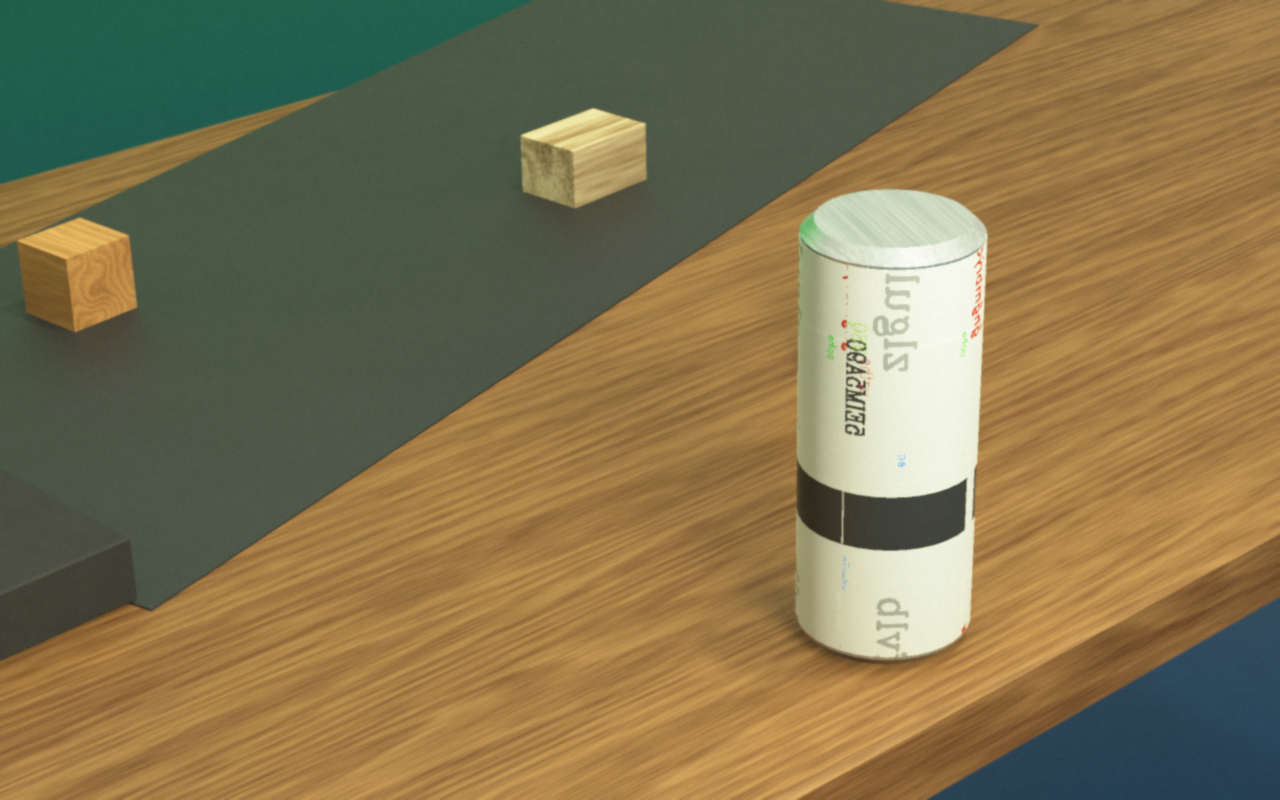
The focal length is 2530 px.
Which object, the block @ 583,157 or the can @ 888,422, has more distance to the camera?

block

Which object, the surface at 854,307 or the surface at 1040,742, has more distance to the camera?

surface at 1040,742

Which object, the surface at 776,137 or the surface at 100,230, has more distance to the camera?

surface at 776,137

